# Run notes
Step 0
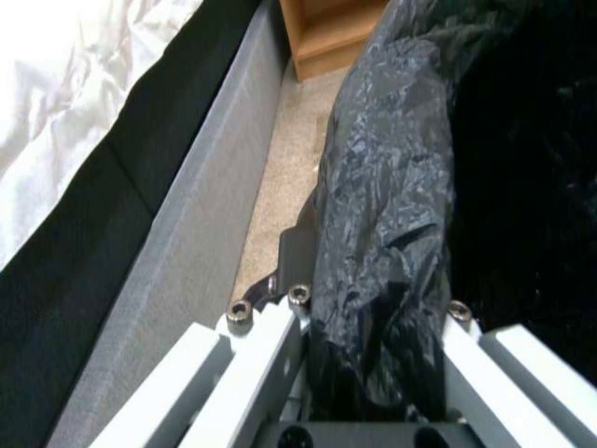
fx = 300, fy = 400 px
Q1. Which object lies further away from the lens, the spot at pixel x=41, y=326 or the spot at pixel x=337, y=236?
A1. The spot at pixel x=41, y=326.

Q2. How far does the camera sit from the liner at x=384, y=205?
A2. ~9 cm.

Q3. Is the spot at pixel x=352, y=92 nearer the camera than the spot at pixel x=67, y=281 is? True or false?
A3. True.

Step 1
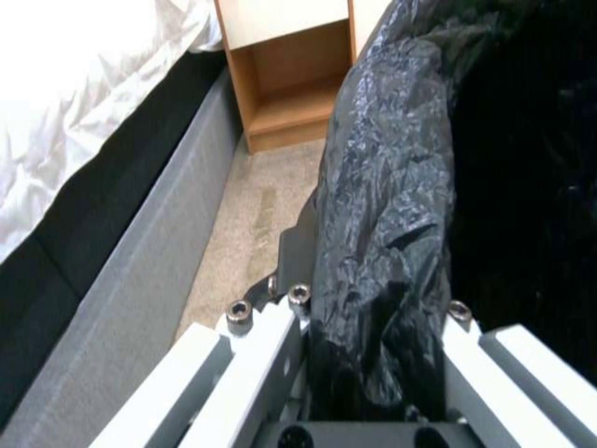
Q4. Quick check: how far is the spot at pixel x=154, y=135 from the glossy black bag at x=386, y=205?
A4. ~71 cm.

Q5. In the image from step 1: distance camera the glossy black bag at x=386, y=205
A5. ~9 cm.

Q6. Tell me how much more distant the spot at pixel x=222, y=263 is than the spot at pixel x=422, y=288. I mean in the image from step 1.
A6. ~68 cm.

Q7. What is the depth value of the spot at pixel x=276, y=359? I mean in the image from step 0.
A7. ~7 cm.

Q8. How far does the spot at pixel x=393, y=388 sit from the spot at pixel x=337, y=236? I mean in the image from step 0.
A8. ~3 cm.

